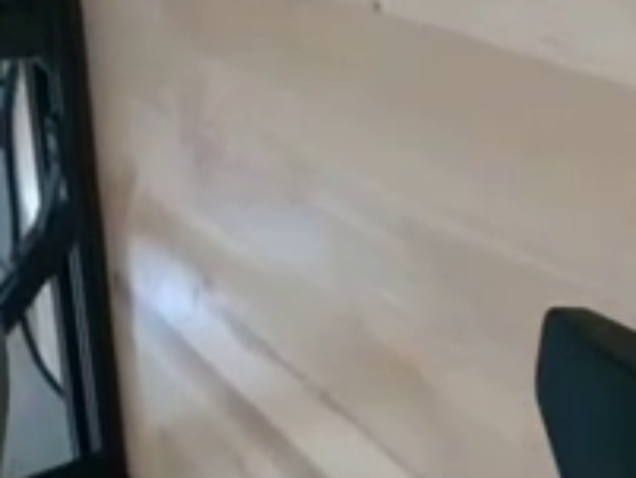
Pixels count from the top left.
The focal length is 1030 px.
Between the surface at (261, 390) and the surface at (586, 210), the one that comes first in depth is the surface at (586, 210).
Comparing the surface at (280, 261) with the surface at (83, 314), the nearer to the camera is the surface at (280, 261).
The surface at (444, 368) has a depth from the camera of 40.4 cm.
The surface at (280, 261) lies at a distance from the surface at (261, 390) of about 9.1 cm.
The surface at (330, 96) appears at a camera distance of 42.2 cm.
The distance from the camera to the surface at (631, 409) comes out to 9.3 cm.
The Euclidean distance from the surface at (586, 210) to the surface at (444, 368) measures 10.6 cm.
